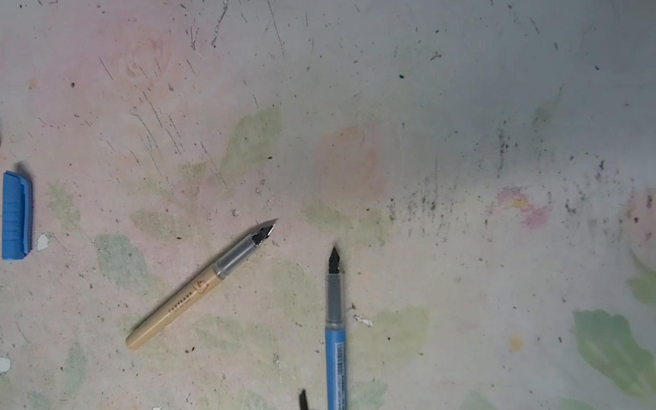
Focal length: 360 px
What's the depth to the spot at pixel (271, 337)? 8.5 in
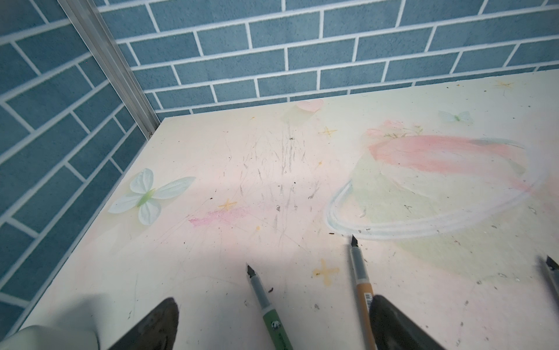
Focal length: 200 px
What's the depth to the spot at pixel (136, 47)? 14.2 in
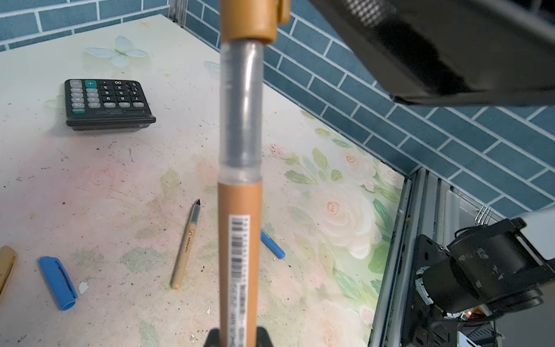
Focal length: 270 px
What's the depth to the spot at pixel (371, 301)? 15.8 in
